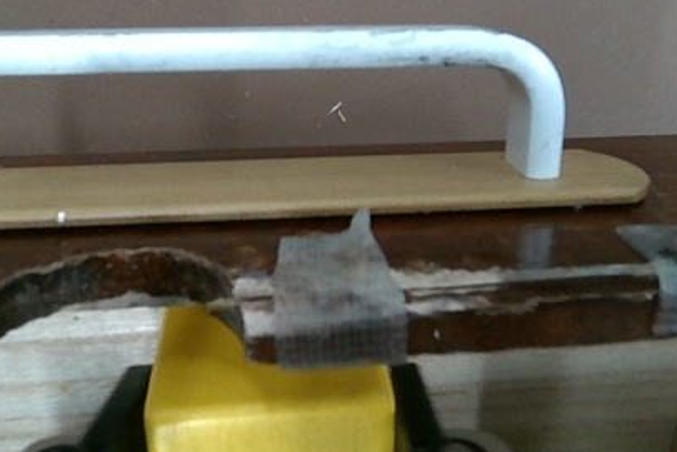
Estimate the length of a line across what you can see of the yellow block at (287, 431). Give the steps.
True size ≈ 4.8 cm
Edge pixels: (147, 431), (392, 431)
Apparent size = 392 - 147 = 245 px
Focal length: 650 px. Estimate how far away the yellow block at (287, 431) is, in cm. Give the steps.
Depth = focal length × true size / apparent size = 650 × 4.8 / 245 = 12.7 cm
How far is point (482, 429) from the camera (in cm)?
18.9
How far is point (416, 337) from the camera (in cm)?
9.4
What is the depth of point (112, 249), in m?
0.103
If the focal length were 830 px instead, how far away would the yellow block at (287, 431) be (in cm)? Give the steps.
Depth = focal length × true size / apparent size = 830 × 4.8 / 245 = 16.3 cm
